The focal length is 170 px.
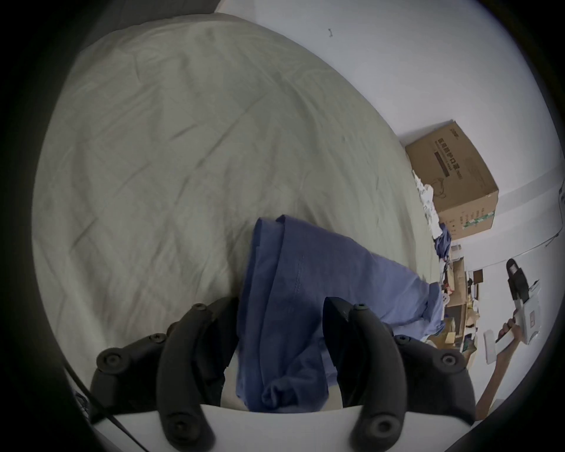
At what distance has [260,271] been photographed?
112mm

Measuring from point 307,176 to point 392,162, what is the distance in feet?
1.500

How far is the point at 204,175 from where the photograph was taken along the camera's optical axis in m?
0.110

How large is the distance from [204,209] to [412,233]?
0.484 m

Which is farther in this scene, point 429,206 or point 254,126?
point 429,206

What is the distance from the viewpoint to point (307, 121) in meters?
0.210

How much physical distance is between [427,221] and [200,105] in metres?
0.923

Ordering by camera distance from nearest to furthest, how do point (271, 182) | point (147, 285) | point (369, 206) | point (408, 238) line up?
point (147, 285) < point (271, 182) < point (369, 206) < point (408, 238)

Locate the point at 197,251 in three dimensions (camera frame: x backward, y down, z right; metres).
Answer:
(-0.094, 0.015, -0.053)

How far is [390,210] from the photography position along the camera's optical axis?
11.58 inches

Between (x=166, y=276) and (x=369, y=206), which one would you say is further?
(x=369, y=206)

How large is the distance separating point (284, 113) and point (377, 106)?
1013 mm

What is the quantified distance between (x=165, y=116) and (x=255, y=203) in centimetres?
11.5

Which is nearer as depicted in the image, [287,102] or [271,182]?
[271,182]

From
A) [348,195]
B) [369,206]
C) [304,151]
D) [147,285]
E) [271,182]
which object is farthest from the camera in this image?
[369,206]

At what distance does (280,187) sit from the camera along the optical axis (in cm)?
14.6

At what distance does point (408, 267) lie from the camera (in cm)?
28.8

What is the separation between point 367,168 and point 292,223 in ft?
0.787

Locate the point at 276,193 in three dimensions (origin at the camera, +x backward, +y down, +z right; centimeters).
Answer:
(-14.2, -2.8, -0.5)

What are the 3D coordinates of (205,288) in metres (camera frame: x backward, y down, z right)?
(-0.091, 0.038, -0.047)

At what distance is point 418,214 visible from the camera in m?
0.497

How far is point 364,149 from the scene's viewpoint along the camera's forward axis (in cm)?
30.7

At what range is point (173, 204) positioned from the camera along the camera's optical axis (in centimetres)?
9.3
